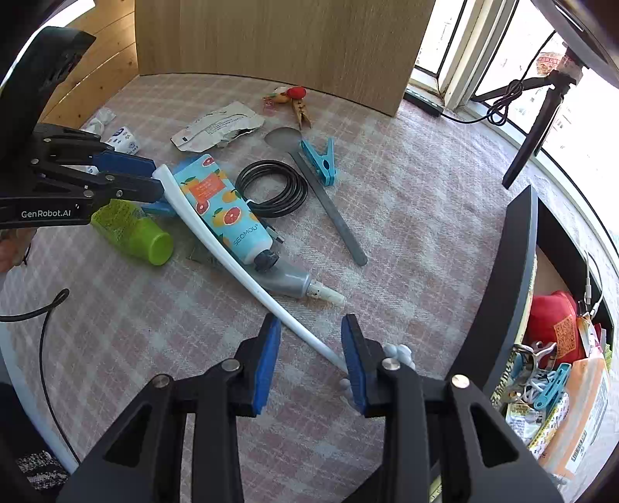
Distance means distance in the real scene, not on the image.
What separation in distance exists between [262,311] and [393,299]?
0.306 feet

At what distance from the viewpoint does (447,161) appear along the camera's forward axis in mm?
219

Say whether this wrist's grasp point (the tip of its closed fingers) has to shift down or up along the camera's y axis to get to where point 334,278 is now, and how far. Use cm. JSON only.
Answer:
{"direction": "up", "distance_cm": 2.2}

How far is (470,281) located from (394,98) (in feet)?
0.71

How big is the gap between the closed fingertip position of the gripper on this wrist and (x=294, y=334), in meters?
0.03

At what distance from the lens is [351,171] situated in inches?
8.03

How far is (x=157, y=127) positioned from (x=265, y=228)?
0.23 m

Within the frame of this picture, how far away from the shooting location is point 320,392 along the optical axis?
139 mm

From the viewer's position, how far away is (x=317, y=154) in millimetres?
196

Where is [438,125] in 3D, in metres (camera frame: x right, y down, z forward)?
(0.170, -0.175, 0.245)

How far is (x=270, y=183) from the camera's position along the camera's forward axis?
0.20 meters

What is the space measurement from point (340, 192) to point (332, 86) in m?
0.17

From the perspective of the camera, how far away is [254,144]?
21.4cm

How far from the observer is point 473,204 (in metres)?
0.20

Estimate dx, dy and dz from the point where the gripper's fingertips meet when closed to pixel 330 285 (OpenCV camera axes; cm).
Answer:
(1.3, -1.7, 3.6)

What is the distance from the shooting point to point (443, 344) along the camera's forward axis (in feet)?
0.49

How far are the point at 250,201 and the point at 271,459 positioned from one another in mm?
192

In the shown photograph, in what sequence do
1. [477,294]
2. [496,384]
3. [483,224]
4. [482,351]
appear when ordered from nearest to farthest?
[496,384] → [482,351] → [477,294] → [483,224]

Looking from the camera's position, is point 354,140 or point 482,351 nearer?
point 482,351

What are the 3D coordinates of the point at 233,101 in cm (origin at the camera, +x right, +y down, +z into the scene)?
(-9.7, -20.0, 24.5)

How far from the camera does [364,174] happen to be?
0.20m

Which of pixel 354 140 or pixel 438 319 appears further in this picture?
pixel 354 140

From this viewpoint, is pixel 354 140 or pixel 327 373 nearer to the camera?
pixel 327 373

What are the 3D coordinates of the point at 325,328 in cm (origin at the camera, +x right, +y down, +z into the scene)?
(1.1, 4.7, 15.5)

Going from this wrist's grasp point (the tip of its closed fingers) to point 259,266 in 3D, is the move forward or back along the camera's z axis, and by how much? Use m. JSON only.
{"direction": "forward", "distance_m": 0.019}

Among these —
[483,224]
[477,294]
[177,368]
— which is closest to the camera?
[177,368]

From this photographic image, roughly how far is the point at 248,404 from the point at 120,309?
0.17m
